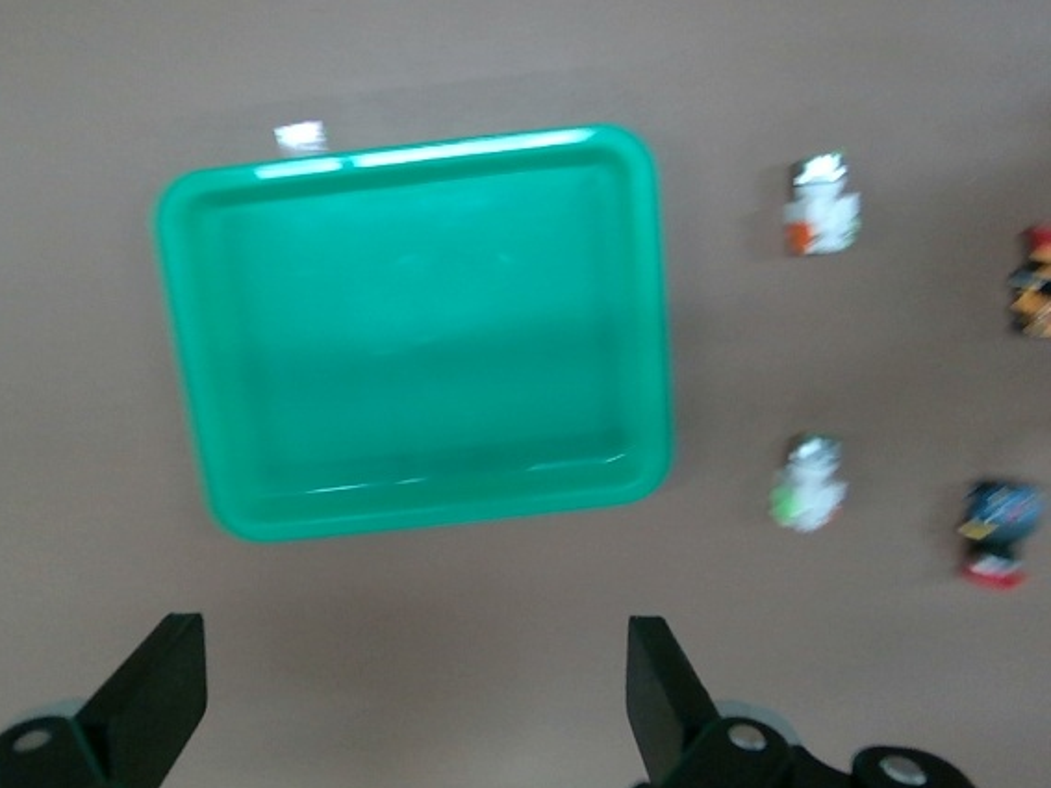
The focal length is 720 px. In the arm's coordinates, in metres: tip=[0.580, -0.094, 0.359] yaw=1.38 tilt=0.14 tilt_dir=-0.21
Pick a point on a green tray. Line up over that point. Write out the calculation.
Green tray: at (423, 334)
Spot straight below the gripper: (450, 331)
Error right in the picture ≈ -0.019 m
Error up in the picture ≈ -0.002 m
Picture right, in the arm's axes = (cos(yaw), sin(yaw)) = (cos(1.38), sin(1.38)) = (0.190, 0.982)
Picture up, in the arm's axes = (-sin(yaw), cos(yaw)) = (-0.982, 0.190)
Move = error right × picture right + error up × picture up = -0.019 × (0.190, 0.982) + (-0.002) × (-0.982, 0.190) = (-0.002, -0.019) m
Target = tip + move = (0.580, -0.094) + (-0.002, -0.019) = (0.578, -0.113) m
Length of the move = √((-0.002)² + (-0.019)²) = 0.019 m
Lined up to begin with (within 0.02 m)? 0.019 < 0.02, so yes
